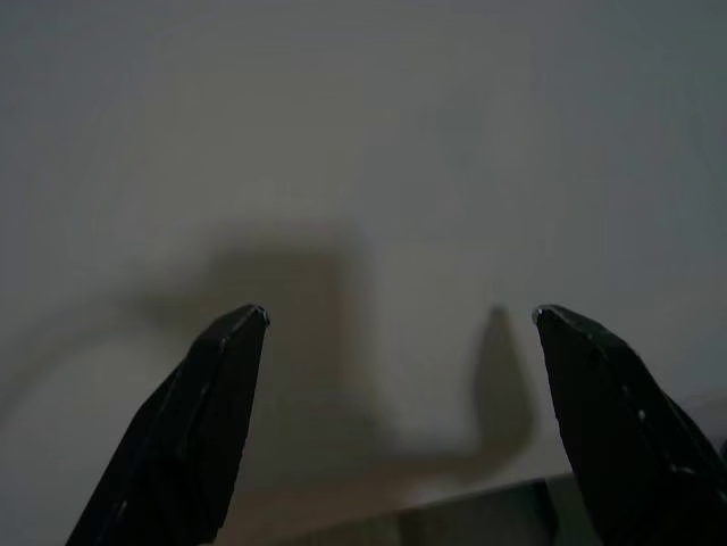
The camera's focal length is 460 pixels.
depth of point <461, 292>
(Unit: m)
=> approx. 0.137 m
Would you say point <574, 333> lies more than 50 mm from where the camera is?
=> yes
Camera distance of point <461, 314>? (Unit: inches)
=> approx. 5.4 in
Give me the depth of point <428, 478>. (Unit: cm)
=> approx. 14.1 cm
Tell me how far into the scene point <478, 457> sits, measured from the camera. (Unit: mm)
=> approx. 137 mm
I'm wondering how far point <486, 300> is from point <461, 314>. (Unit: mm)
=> approx. 8 mm
